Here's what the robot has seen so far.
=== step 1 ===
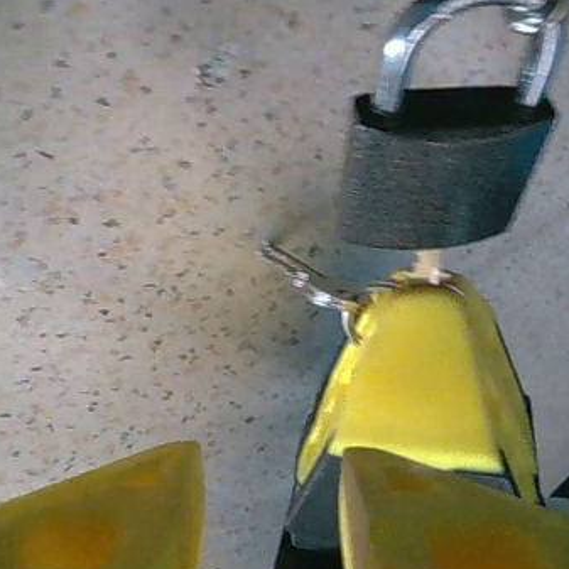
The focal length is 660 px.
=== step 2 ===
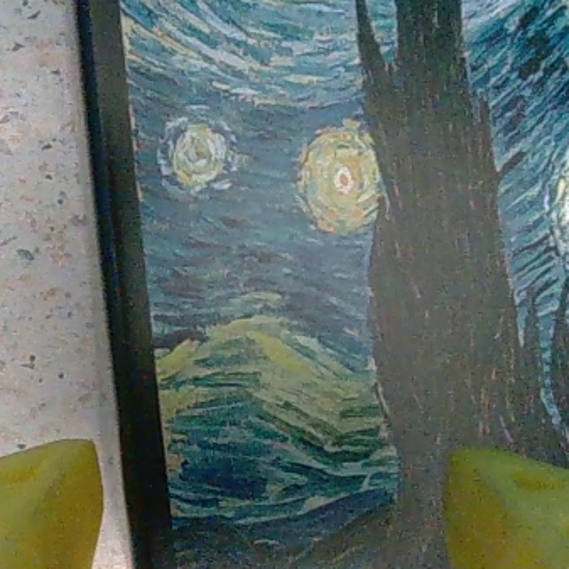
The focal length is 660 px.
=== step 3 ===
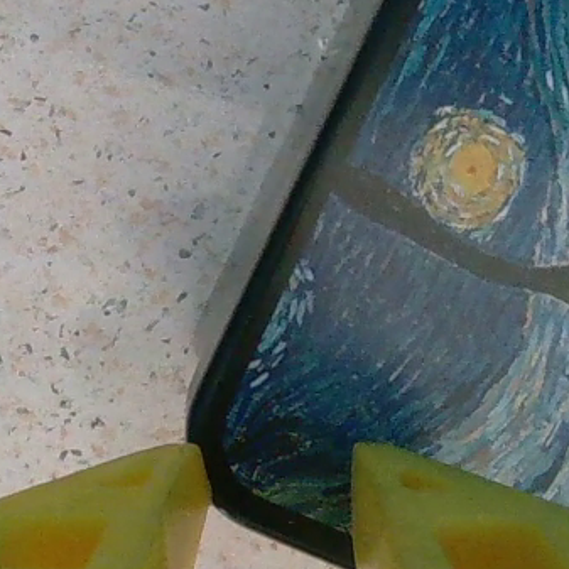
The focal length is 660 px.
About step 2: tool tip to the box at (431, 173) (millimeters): 52
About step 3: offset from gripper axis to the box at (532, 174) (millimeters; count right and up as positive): 38, 38
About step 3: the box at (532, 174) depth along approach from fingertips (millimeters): 22
